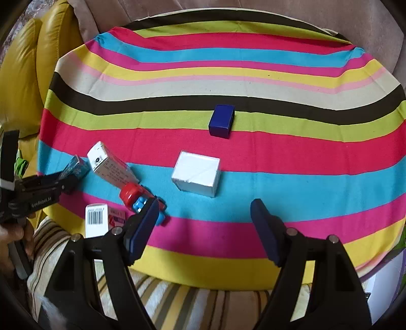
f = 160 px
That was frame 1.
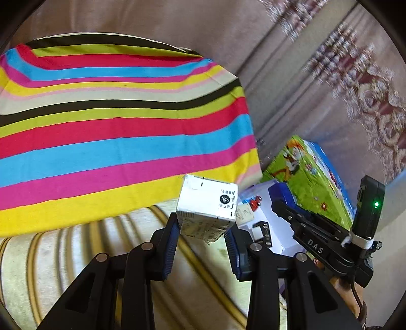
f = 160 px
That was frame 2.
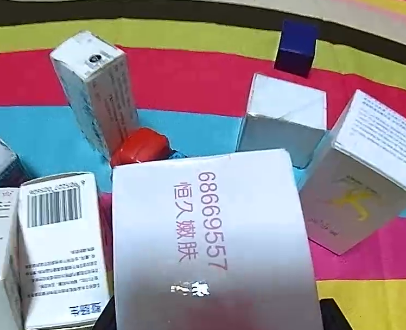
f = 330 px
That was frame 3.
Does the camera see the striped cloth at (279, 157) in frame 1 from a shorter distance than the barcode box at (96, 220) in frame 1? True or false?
False
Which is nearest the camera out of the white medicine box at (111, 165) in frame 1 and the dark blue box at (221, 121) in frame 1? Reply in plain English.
The white medicine box is nearer.
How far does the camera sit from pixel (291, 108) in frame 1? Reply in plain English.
The depth is 24.5 centimeters.
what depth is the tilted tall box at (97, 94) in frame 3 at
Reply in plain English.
Roughly 14.6 centimeters.
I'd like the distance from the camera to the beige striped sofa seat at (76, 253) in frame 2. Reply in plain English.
The depth is 10.1 centimeters.
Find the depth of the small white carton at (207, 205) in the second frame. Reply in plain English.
I'd estimate 8.1 centimeters.
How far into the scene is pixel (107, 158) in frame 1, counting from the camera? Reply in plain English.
It's about 13.5 centimeters away.
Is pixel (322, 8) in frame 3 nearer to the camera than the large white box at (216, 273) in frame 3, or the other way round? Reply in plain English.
I'd say the large white box at (216, 273) in frame 3.
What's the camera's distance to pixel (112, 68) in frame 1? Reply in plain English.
33.1 centimeters, roughly.
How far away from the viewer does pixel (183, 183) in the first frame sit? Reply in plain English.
Estimated at 15.9 centimeters.
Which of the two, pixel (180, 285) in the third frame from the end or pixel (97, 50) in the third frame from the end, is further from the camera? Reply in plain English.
Pixel (97, 50) in the third frame from the end is further away.
